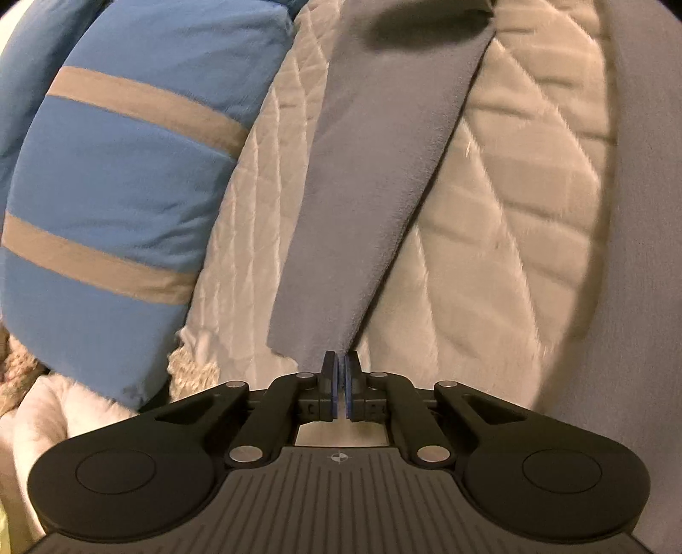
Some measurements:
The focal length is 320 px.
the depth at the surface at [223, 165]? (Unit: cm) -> 35.2
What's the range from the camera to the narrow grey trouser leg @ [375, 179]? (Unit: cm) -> 17.5
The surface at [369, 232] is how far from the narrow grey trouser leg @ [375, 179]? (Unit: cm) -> 3.2
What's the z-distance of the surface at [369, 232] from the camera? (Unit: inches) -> 6.8
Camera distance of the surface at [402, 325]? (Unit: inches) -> 6.1
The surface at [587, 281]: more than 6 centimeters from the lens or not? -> yes
